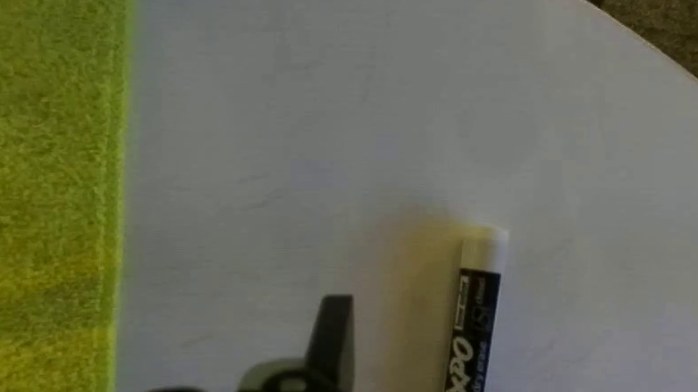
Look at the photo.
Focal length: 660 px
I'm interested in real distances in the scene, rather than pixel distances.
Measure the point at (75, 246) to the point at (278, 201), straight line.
It's about 7.2cm.

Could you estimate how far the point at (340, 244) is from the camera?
Roughly 26.1cm.

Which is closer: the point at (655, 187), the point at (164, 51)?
The point at (164, 51).

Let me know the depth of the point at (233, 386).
Around 24.9cm.

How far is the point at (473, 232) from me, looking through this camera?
The point at (473, 232) sits about 27.0cm away.

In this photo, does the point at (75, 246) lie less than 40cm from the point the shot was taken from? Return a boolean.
True

